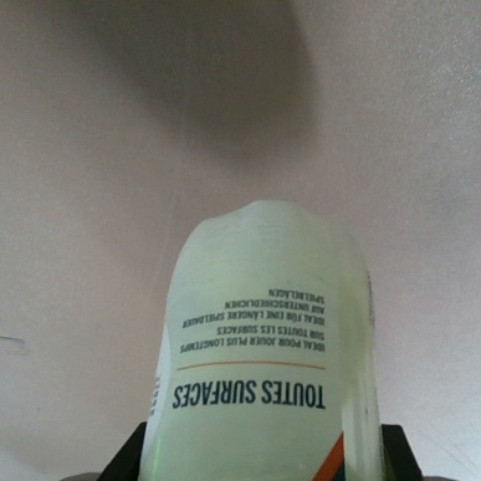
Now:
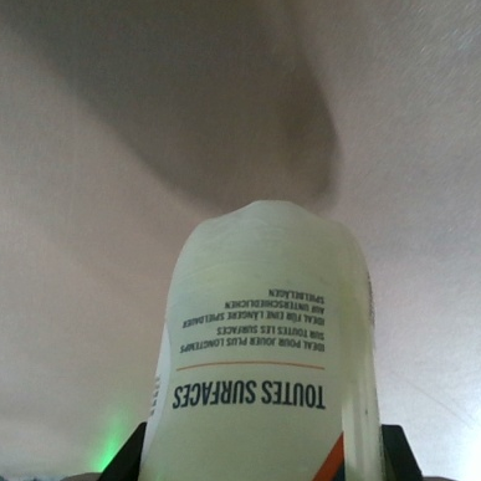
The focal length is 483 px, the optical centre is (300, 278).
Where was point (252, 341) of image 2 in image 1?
moved
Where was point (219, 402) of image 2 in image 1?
moved
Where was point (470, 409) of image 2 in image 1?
[471, 454]
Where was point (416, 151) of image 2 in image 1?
[397, 235]
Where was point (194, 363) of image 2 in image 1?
moved
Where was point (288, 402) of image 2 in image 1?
moved
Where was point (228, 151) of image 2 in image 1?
hidden
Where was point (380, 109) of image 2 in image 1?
[370, 210]
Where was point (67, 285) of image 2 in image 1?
[140, 340]
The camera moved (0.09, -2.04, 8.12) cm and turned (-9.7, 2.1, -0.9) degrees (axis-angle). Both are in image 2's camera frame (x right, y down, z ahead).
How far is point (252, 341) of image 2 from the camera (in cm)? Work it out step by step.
Same point in image 1: it moved, so can't triangulate
Depth by eye ≈ 11.7 cm
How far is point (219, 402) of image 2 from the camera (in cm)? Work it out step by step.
Same point in image 1: it moved, so can't triangulate
Depth by eye ≈ 11.0 cm
